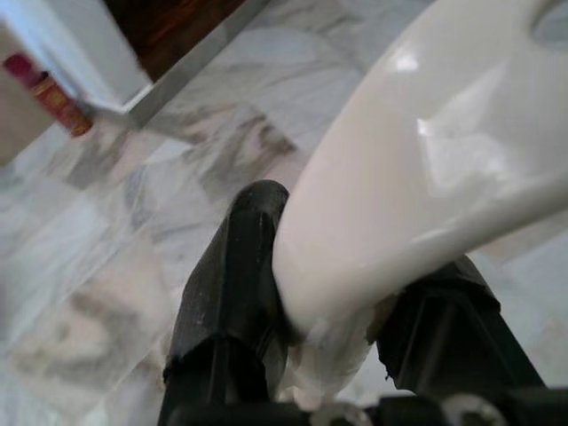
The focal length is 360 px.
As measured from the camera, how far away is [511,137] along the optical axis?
0.173 ft

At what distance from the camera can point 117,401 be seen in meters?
0.82

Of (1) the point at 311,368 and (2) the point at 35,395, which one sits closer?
(1) the point at 311,368

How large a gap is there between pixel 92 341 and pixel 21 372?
0.19 m

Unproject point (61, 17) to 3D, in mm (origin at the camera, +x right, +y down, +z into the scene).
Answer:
(-639, -543, 1024)

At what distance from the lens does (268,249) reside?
0.210 ft

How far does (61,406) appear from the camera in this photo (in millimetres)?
844

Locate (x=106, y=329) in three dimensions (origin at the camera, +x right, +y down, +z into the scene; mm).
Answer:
(-463, 319, 921)

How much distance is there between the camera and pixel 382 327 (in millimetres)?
69

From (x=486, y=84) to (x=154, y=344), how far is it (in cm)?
96.0

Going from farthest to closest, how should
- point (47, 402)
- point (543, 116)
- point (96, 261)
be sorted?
point (96, 261) → point (47, 402) → point (543, 116)

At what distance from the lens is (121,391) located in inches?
32.81

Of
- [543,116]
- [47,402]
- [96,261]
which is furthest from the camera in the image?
[96,261]

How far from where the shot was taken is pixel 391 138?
63 millimetres

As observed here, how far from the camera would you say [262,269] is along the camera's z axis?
61 millimetres

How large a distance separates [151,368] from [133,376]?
4.6cm

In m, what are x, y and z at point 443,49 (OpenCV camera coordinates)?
(0.027, -0.026, 0.060)

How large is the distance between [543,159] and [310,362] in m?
0.05

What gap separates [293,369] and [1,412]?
1149 millimetres

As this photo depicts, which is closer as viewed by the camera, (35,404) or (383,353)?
(383,353)

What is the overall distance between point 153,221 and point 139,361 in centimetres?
40.7

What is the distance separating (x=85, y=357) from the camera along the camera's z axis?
0.89 meters

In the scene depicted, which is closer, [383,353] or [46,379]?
[383,353]
